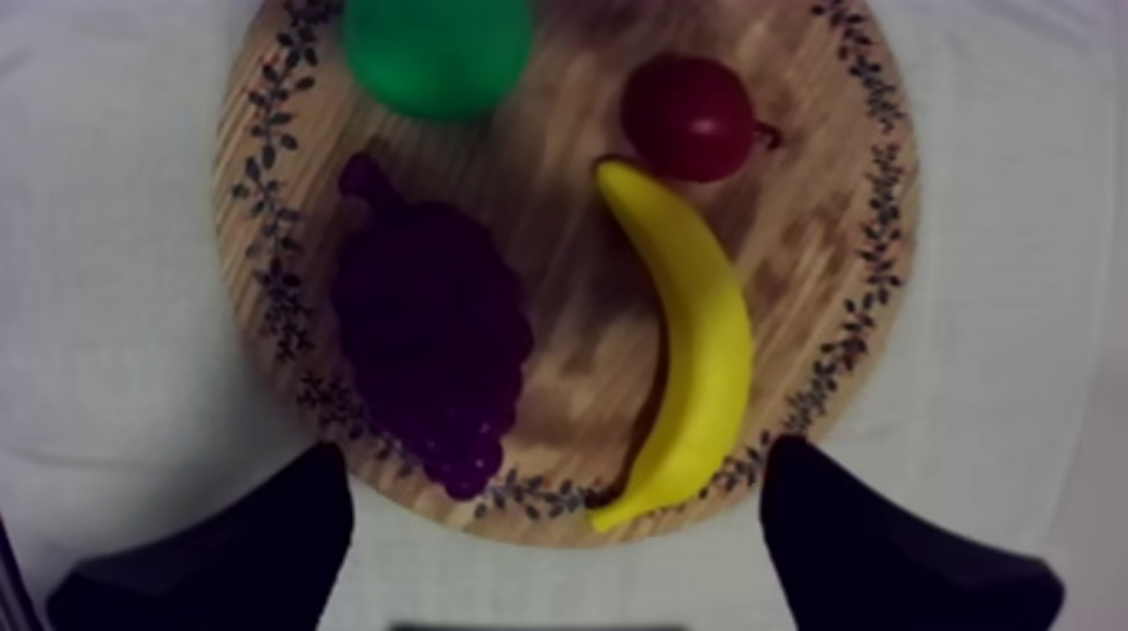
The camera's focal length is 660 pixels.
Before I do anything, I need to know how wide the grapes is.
Approximately 2.4 inches.

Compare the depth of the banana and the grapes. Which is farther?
The banana.

